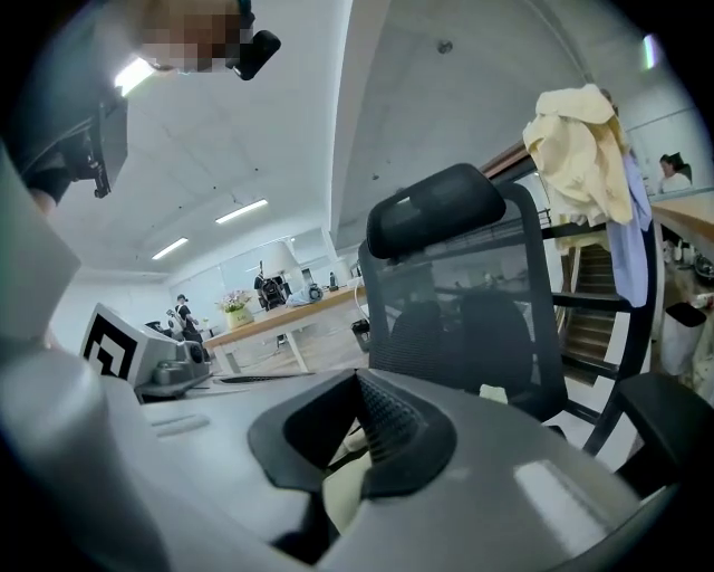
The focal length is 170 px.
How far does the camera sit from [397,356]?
1.306ft

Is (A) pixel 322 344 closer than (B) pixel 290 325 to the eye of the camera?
No

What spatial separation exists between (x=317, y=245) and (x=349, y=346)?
3273mm

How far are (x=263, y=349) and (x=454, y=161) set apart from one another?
712.3cm

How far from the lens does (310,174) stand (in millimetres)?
3716

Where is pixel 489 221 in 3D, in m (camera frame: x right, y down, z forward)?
(0.297, -0.145, 0.307)

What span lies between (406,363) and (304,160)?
4.400 meters

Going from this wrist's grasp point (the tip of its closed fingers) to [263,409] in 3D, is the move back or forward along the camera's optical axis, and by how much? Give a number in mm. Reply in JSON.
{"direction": "back", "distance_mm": 53}

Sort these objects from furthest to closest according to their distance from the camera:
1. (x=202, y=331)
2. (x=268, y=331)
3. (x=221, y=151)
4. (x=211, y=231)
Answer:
(x=211, y=231) → (x=202, y=331) → (x=221, y=151) → (x=268, y=331)

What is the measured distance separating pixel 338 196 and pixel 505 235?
283.4cm

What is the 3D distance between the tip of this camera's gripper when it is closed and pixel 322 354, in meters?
2.177

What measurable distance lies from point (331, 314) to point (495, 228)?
561mm

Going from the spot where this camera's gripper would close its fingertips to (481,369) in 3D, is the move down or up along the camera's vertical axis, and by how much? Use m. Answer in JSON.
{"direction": "down", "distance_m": 0.115}

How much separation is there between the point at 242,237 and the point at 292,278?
6.038 feet

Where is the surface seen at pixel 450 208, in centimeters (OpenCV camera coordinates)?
(21.9, -18.2, 34.4)

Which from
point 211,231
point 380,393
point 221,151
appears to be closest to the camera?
point 380,393

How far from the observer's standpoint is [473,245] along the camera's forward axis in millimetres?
341

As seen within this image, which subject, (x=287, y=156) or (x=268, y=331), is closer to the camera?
(x=268, y=331)

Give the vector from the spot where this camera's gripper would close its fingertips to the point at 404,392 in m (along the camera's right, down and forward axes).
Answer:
(0.030, -0.001, -0.034)

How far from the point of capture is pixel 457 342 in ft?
1.050

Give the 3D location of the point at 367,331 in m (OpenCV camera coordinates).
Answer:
(0.112, 0.457, 1.678)

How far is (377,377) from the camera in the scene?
0.312ft

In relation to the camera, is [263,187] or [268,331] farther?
[263,187]

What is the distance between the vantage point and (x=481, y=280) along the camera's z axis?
1.037 feet

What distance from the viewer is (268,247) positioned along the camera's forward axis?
0.845m

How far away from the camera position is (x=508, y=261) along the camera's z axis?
0.282 metres

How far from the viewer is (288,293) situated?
0.936m
